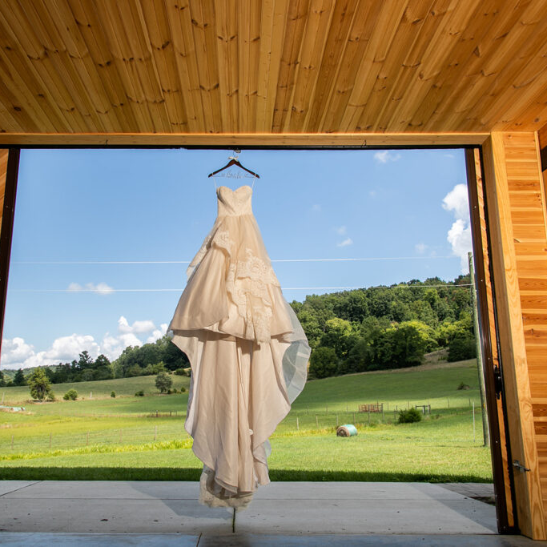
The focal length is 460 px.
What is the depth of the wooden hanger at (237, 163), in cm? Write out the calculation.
Edges: (207, 175), (260, 176)
Real size ≈ 32.3 cm
Apparent size = √((260 - 207)² + (176 - 175)²) = 53 px
Distance = focal length · real size / apparent size = 460 · 32.3 / 53 = 280.3 cm
